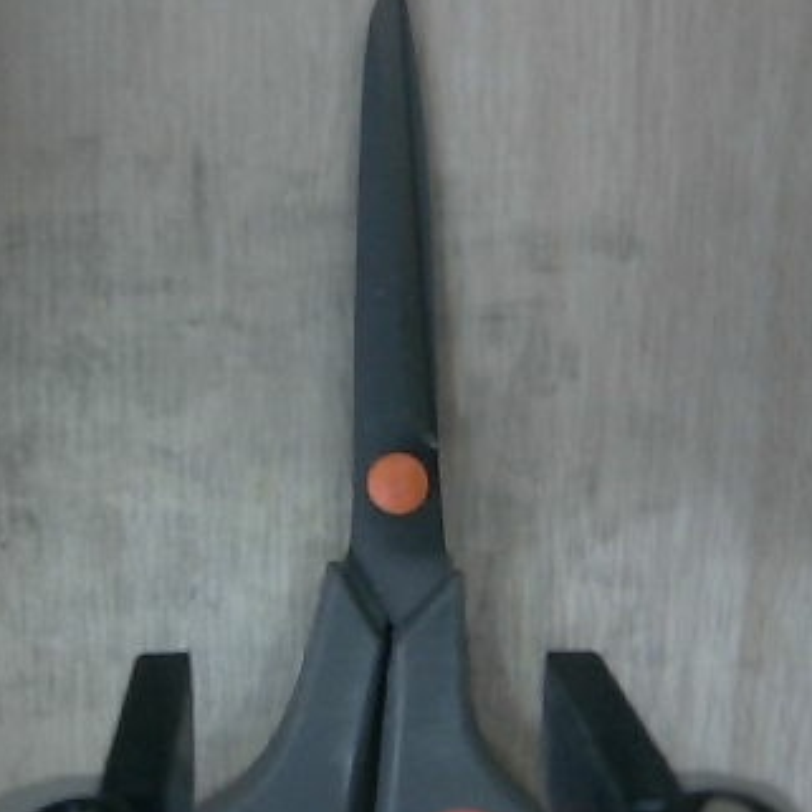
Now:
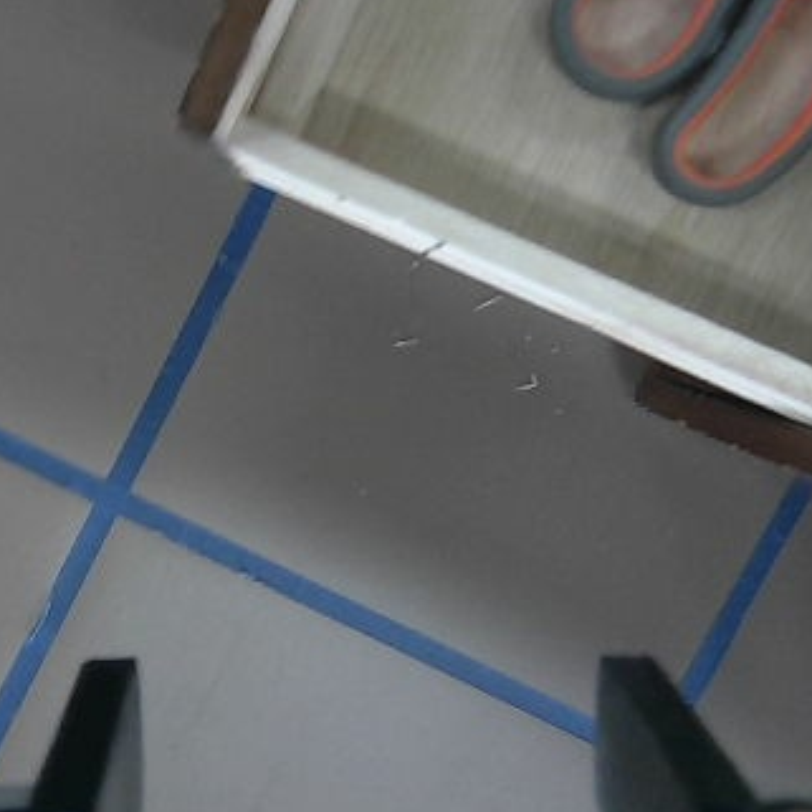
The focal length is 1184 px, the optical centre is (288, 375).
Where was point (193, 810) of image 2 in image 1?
out of view
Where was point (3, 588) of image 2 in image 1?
out of view
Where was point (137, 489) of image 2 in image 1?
out of view
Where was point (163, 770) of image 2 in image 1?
out of view
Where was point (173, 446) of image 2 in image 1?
out of view
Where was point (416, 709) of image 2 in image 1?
out of view
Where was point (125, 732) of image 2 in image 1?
on the gripper
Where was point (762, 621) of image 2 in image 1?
out of view
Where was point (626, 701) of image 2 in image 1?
on the gripper
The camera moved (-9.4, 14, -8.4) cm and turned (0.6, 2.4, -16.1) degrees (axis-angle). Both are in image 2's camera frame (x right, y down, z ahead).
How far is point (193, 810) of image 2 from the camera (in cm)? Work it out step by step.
In image 1: out of view, so can't triangulate
Estimated depth: about 44.3 cm
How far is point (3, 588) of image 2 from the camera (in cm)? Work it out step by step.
In image 1: out of view, so can't triangulate
Estimated depth: about 42.7 cm
